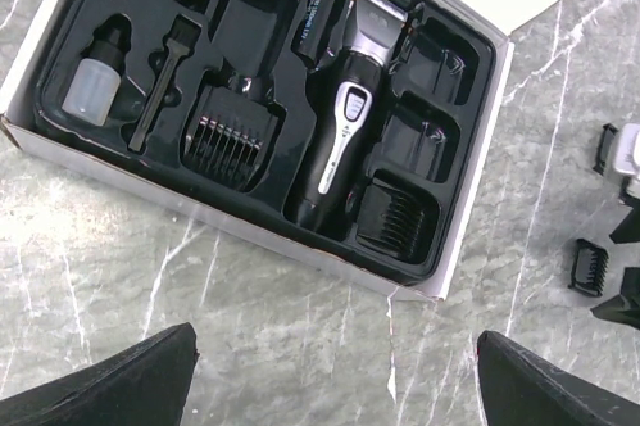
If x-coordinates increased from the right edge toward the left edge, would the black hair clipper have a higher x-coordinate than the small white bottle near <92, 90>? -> no
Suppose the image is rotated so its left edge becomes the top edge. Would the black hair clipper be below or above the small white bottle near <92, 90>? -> below
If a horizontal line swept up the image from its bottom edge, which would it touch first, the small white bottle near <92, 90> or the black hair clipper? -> the small white bottle
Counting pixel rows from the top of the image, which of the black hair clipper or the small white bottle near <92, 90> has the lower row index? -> the black hair clipper
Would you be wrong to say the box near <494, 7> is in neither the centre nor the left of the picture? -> no
